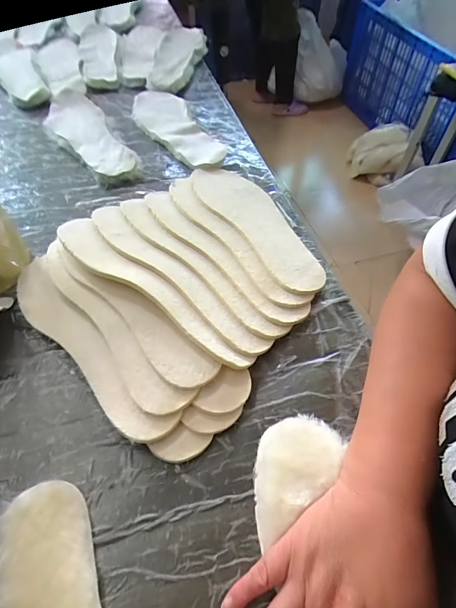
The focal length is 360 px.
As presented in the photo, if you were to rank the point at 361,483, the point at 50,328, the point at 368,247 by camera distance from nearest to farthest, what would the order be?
the point at 361,483
the point at 50,328
the point at 368,247

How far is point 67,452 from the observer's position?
1.073 ft

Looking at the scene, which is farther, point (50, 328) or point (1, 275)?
point (1, 275)

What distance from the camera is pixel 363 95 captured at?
2.120 metres

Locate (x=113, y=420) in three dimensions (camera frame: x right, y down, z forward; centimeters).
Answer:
(-10.0, 10.2, 31.8)

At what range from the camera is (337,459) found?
301 millimetres

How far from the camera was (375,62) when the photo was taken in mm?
2003

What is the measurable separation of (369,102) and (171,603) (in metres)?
2.510

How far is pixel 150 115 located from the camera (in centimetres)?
64.5

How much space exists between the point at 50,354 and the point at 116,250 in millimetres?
132

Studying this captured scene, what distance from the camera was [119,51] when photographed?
2.510 ft

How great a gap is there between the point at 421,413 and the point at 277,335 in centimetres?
15.4

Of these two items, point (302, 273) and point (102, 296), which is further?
point (302, 273)

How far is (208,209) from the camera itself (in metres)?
0.489

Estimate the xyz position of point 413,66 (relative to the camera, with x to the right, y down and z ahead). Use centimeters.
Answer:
(93.4, -119.7, 182.6)

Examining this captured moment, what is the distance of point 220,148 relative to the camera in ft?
1.931

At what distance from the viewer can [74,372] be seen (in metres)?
0.370

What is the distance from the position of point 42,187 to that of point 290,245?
1.234 ft

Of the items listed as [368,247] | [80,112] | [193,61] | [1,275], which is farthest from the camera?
[368,247]

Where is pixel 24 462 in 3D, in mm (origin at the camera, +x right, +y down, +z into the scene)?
(-180, 141, 321)

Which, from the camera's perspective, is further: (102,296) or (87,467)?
(102,296)

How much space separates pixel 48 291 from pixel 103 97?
1.567 ft

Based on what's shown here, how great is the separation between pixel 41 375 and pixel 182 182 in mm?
318
